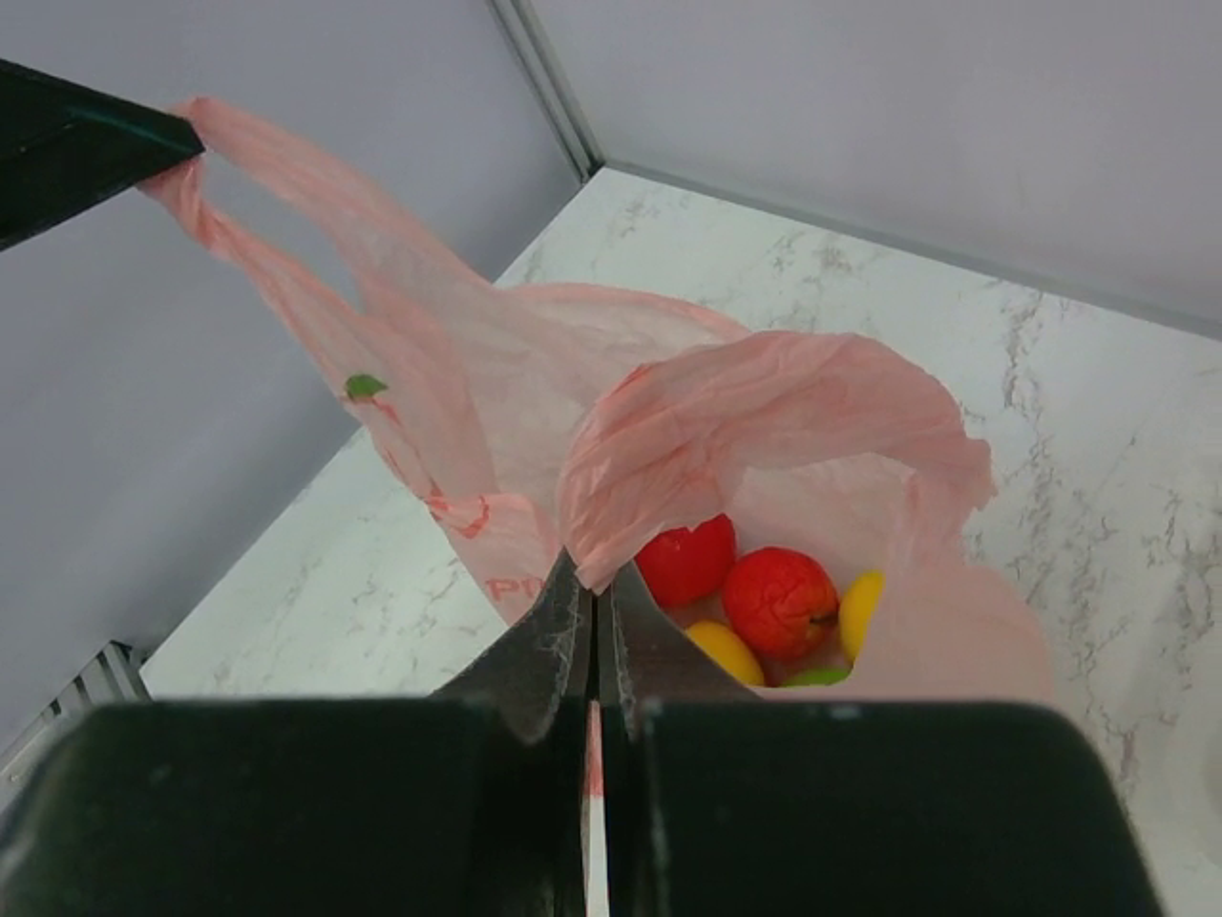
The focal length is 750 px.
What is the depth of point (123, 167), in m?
0.27
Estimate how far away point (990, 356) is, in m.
0.53
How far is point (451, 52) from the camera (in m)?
0.72
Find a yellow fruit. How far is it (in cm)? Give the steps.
Location: (860, 602)
Opposite edges: (843, 649), (869, 571)
Apparent size = sqrt((869 - 843)**2 + (649 - 571)**2) = 82 px
Real size ~ 4.9 cm
Distance from the camera = focal length * real size / apparent size = 750 * 4.9 / 82 = 44.8 cm
